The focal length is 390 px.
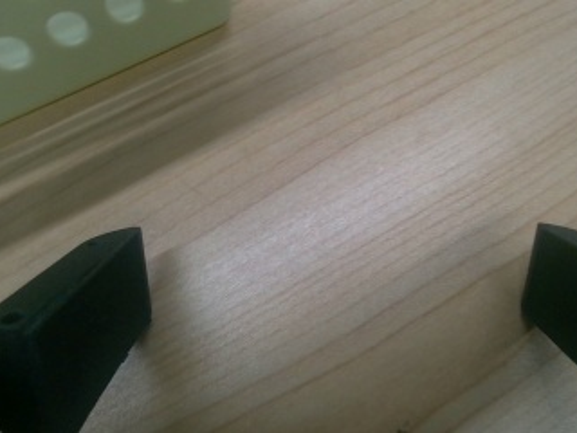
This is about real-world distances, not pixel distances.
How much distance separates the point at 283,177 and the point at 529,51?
0.088 m

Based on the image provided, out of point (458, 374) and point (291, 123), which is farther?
point (291, 123)

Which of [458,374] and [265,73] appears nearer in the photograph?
[458,374]

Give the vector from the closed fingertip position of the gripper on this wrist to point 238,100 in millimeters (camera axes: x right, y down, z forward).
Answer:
(-26, -43, 6)

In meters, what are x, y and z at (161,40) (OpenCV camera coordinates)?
(-0.038, -0.053, 0.118)

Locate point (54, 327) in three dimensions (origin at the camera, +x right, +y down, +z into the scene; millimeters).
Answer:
(-35, 16, 58)

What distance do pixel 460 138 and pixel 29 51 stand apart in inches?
4.68

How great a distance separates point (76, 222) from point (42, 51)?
0.046 m

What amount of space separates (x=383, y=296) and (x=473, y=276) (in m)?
0.025

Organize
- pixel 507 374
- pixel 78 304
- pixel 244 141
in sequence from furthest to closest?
pixel 244 141 > pixel 507 374 > pixel 78 304

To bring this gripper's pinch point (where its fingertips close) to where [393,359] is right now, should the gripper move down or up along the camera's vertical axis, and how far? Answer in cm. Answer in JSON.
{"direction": "down", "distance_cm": 2.8}

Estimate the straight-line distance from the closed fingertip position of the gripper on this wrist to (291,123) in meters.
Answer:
0.037

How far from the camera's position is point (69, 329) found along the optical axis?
0.200 ft

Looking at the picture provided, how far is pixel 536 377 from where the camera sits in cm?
9.4

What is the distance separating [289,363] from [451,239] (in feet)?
0.177

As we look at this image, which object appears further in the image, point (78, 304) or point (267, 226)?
point (267, 226)

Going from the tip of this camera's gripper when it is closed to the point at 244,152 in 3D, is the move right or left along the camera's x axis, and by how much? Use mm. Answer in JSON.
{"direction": "left", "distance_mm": 24}

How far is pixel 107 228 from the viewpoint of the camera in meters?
0.109

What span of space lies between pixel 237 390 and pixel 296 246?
39 millimetres

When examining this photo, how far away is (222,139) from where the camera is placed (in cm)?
11.6

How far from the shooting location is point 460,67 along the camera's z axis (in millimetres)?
120

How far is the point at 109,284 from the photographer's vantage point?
0.234 ft

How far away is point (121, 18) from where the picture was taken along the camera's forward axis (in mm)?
105

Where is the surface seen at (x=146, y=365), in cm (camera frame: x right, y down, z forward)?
(-3.5, 3.7, 9.8)

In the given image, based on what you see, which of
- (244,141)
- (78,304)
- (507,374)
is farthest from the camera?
(244,141)

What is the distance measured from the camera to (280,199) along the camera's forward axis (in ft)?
0.361

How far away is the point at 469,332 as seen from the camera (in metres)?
0.098
